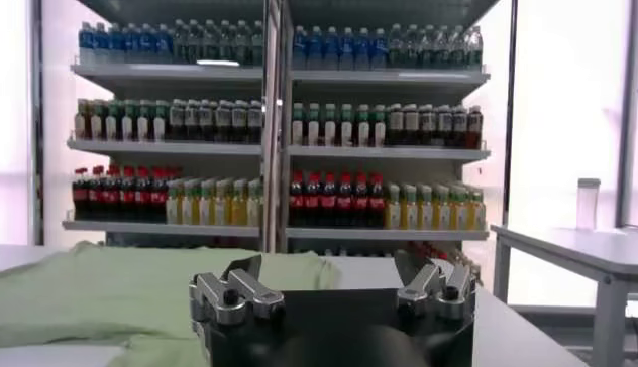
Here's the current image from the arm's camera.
**camera to the surface at (136,296) distance pls
Use cm.**
About 48 cm.

**The surface at (195,137) — depth, in cm?**
About 150 cm.

**Is the surface at (527,269) at less than 89 cm from the camera? (Y/N)**
N.

**Order the surface at (462,203) and the surface at (551,160) by distance to the camera: which is closest?**
The surface at (462,203).

**Which is closest to the camera between the surface at (561,51) and the surface at (363,217)?**
The surface at (363,217).

**how far is it the surface at (561,51) to the surface at (136,296)
Use cm.**
About 242 cm.

